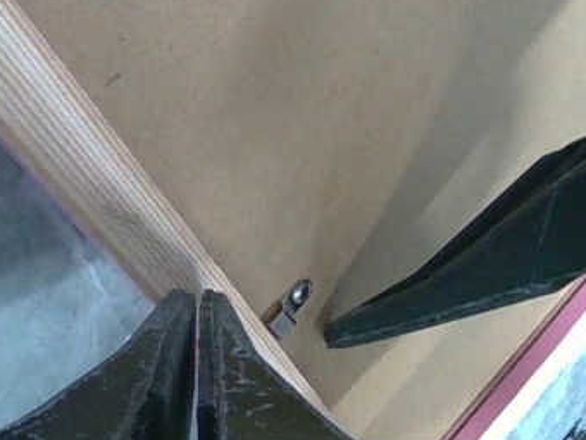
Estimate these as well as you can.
<question>How far from the camera would you say the spot at pixel x=47, y=309 is? No need to be exact.</question>
<answer>0.16m</answer>
<question>Estimate the true distance between the spot at pixel x=417, y=226 and the spot at pixel x=47, y=309. No need to be exact.</question>
<answer>0.10m</answer>
<question>How far away does the spot at pixel x=226, y=364 sit from the point where this was shot? No need to be exact.</question>
<answer>0.10m</answer>
